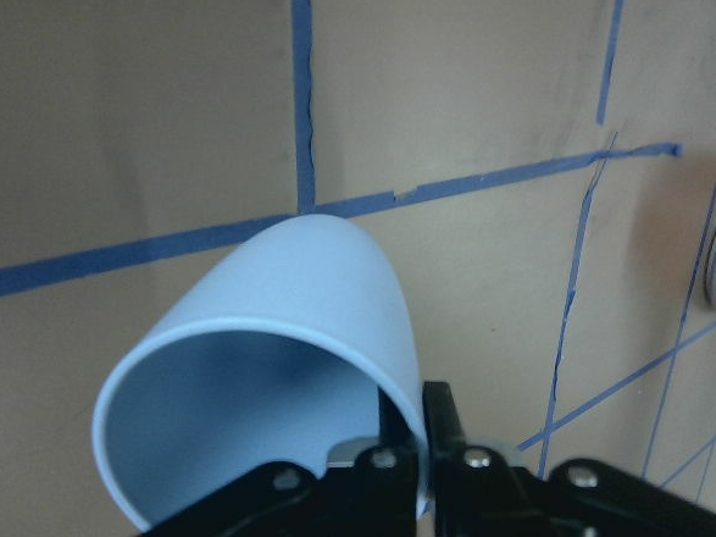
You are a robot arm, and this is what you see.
- Please tell me the depth of the point at (318, 273) as seen from the camera. [centimetres] Format: JSON
- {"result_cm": 15.1}
- Please tell me the depth of the point at (599, 375) as seen from the camera. [centimetres] Format: JSON
- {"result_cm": 52.8}
- Please tell me the depth of the point at (505, 354) as seen from the camera. [centimetres] Format: JSON
- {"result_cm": 41.8}
- Please tell me the depth of the point at (678, 199) as seen from the camera. [centimetres] Format: JSON
- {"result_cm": 51.5}
- Please tell me the depth of the point at (227, 82) as seen from the camera. [centimetres] Format: JSON
- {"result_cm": 23.1}
- Please tell me the depth of the point at (125, 466) as seen from the camera. [centimetres] Format: JSON
- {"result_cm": 13.8}
